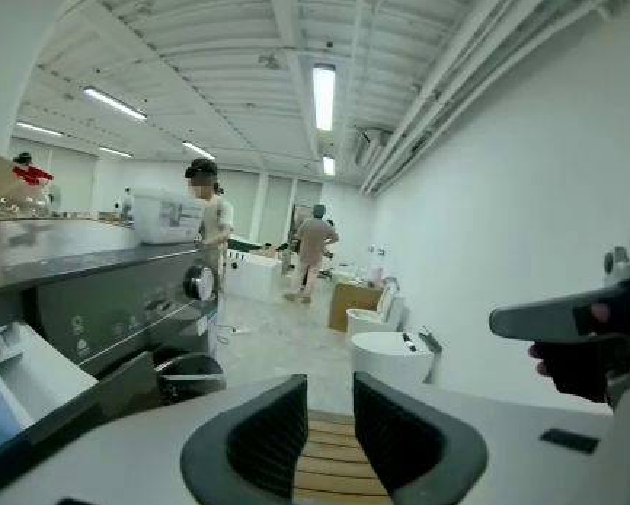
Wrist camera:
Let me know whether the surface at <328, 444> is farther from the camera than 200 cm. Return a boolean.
False
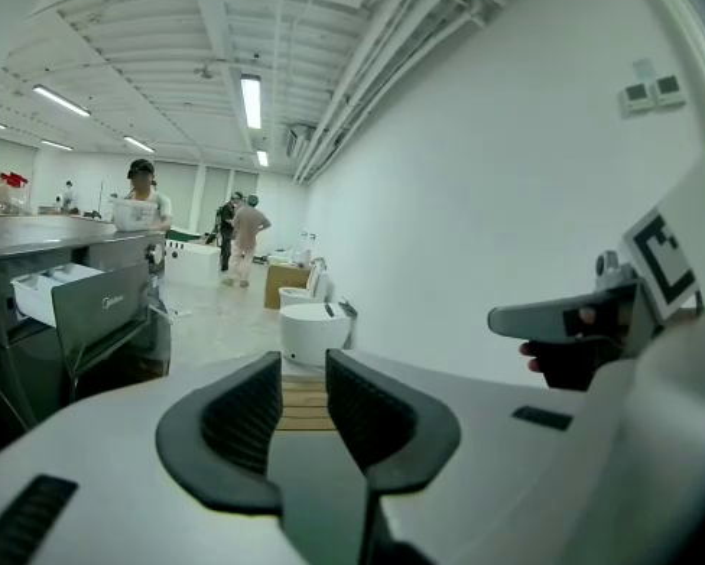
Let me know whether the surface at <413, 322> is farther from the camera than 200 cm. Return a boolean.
False
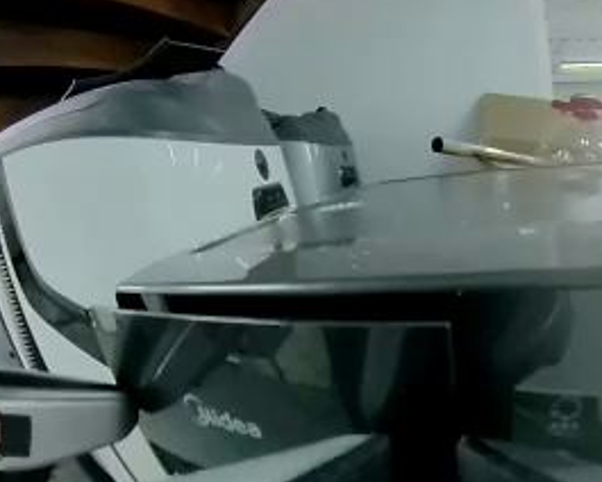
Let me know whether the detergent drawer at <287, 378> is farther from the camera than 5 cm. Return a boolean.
True
